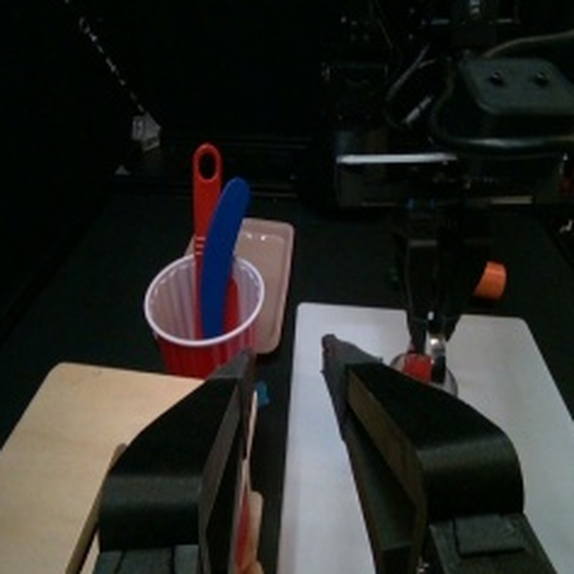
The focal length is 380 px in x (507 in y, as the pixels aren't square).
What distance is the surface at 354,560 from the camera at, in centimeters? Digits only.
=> 27
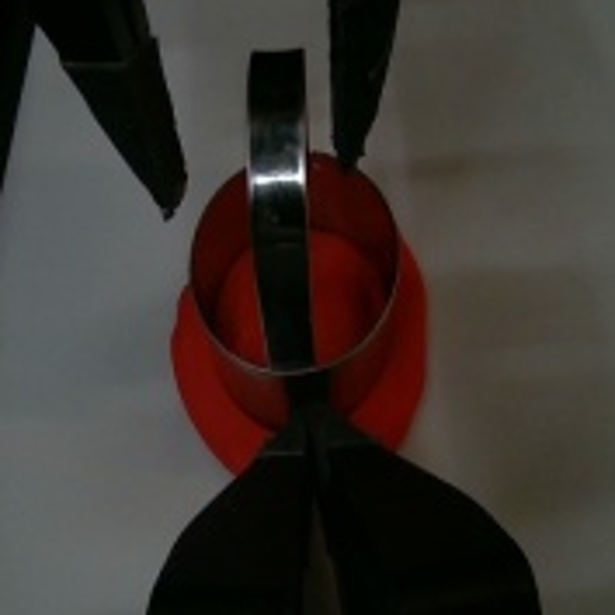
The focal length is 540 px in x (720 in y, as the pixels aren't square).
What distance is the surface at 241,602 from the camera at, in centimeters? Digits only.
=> 7
